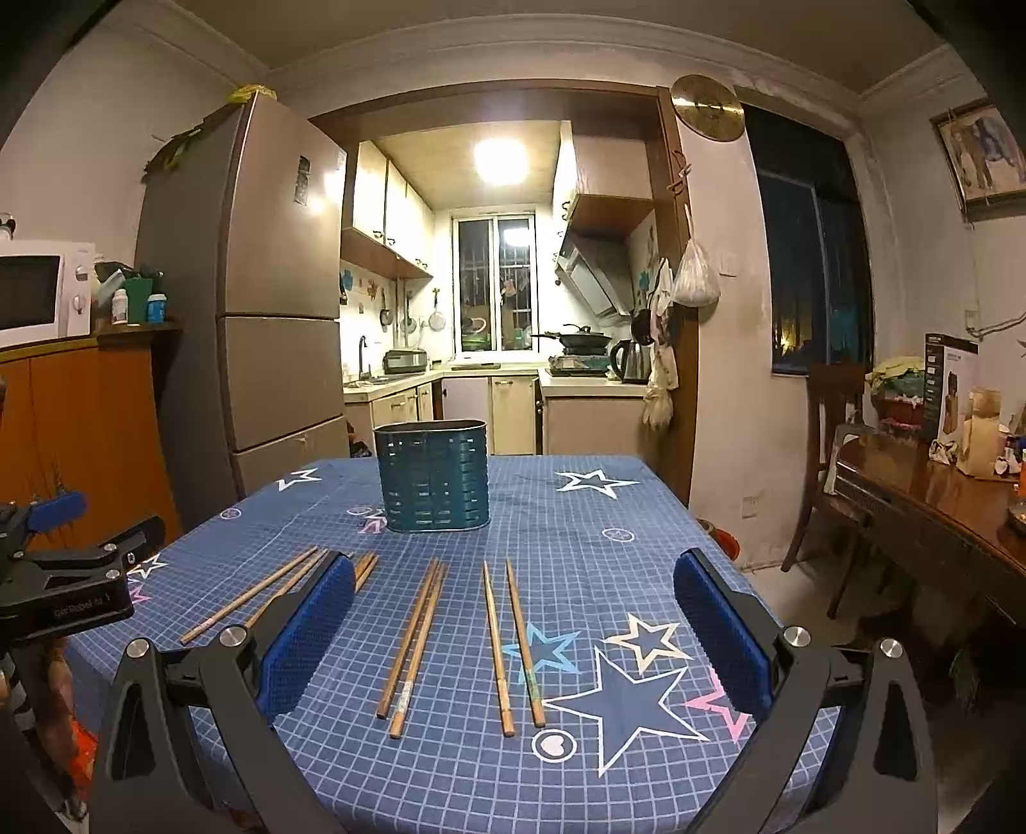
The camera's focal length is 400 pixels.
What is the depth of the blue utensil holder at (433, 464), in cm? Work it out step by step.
True span ≈ 14.4 cm
Edges: (380, 478), (486, 473)
Apparent span = √((486 - 380)² + (478 - 473)²) = 106 px
Depth = focal length · true span / apparent span = 400 · 14.4 / 106 = 54.3 cm
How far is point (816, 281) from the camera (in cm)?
130.7
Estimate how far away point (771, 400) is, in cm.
136.2
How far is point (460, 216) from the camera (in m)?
3.30
